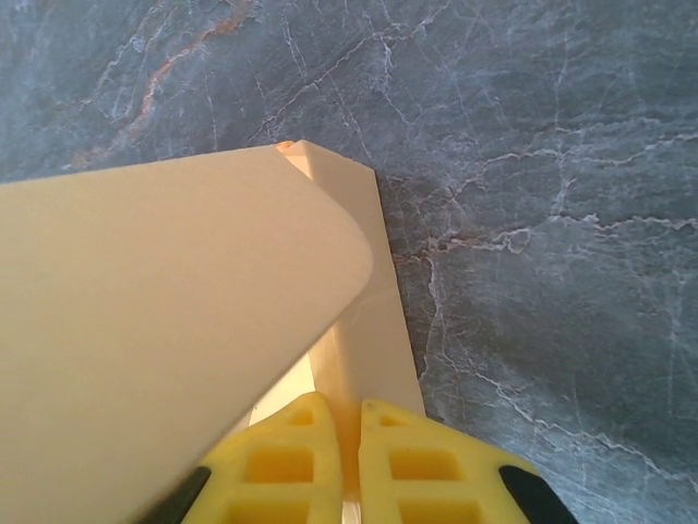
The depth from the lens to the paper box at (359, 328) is 10.2 centimetres.
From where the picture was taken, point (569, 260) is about 9.8 centimetres away.
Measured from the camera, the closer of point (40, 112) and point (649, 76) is point (649, 76).
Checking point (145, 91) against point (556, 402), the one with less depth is point (556, 402).
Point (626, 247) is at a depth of 9.1 centimetres.
